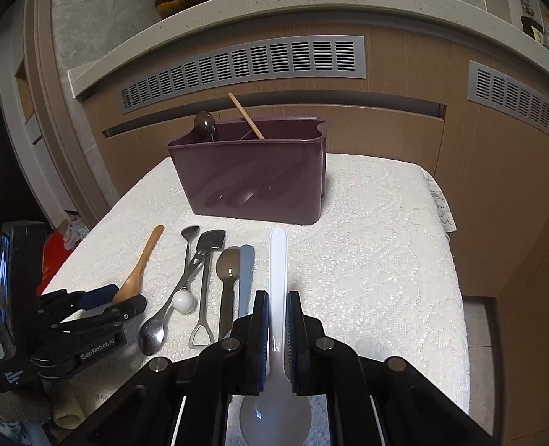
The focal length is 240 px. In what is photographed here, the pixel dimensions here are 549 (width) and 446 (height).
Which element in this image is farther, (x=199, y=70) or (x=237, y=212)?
(x=199, y=70)

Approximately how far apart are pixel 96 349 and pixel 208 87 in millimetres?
464

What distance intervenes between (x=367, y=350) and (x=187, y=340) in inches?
5.89

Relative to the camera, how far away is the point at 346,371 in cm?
6.1

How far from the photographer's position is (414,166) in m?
0.364

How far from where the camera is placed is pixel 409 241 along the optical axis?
23.1 cm

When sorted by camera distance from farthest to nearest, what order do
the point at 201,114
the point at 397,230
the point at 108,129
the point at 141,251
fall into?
the point at 108,129 → the point at 201,114 → the point at 141,251 → the point at 397,230

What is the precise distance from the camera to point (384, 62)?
0.288m

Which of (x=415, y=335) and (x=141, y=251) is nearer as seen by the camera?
(x=415, y=335)

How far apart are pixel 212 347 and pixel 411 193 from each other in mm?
328

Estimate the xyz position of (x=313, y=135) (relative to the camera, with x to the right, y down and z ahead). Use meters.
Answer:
(0.046, -0.105, 0.268)

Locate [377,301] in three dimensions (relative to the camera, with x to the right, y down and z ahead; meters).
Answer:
(0.090, 0.068, 0.184)

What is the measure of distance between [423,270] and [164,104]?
0.573 m

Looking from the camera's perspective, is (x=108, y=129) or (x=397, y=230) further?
(x=108, y=129)

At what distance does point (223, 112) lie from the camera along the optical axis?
43.9 cm

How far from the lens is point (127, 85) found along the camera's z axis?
43.1 centimetres

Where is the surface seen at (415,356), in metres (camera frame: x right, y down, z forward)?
(0.111, 0.103, 0.137)

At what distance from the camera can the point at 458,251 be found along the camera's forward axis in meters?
0.462

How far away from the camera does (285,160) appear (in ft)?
0.733

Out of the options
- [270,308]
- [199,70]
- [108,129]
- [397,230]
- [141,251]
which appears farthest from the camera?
[108,129]

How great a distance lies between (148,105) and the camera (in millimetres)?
461

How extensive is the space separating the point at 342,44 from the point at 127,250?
1.487 feet

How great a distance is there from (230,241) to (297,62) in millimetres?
319
